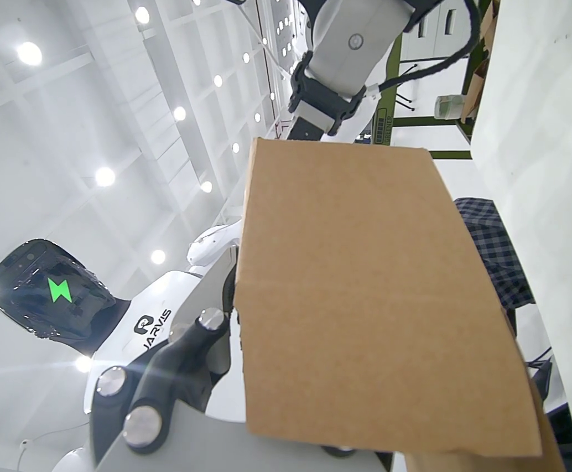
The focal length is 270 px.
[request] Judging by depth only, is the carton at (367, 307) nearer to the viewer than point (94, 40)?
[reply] yes
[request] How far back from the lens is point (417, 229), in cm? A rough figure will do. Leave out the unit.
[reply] 9
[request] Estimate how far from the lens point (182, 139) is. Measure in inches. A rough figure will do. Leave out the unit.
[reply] 186
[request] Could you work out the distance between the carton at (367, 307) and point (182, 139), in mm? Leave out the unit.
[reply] 5378
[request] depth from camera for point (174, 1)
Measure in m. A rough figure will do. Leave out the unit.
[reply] 3.99
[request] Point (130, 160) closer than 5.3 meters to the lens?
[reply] yes
